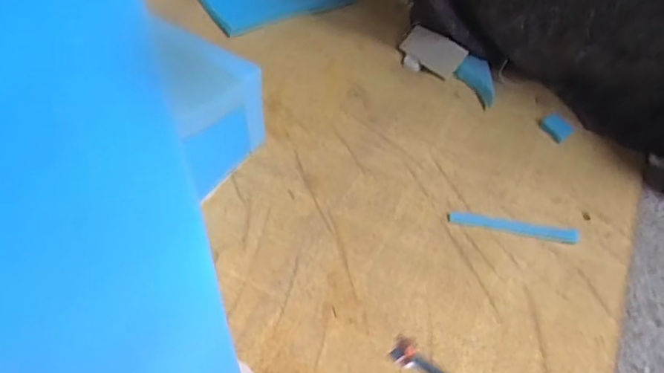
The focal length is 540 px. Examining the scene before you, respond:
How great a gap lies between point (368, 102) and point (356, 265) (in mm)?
415

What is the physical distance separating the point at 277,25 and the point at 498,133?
1.958ft

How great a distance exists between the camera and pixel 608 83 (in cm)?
111.7

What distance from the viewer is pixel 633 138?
112.4 centimetres

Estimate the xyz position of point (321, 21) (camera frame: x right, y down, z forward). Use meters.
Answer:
(-0.027, -0.419, 1.384)

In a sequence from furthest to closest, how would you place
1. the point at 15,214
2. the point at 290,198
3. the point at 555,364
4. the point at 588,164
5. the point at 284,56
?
the point at 284,56 → the point at 588,164 → the point at 290,198 → the point at 555,364 → the point at 15,214

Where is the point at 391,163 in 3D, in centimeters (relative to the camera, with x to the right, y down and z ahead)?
(12.0, -4.6, 110.4)

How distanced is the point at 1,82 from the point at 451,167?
0.797 meters

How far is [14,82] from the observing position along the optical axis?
0.737m

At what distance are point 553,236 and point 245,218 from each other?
1.876 feet

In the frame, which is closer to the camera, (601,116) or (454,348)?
(454,348)

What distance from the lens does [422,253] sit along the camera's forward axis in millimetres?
974

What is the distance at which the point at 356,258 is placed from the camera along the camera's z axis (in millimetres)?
951

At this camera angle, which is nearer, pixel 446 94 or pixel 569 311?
pixel 569 311

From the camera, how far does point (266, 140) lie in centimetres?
110.2

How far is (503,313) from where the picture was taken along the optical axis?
0.918 meters

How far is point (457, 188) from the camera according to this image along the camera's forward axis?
1094 millimetres

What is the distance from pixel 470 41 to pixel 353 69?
271 mm

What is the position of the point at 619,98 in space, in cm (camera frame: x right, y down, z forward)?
(59.0, -18.0, 111.4)

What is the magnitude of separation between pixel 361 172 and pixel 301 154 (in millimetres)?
125

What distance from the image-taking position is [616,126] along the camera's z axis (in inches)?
45.02

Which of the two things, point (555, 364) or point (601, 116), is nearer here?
point (555, 364)

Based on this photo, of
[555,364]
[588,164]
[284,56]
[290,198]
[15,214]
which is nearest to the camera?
[15,214]
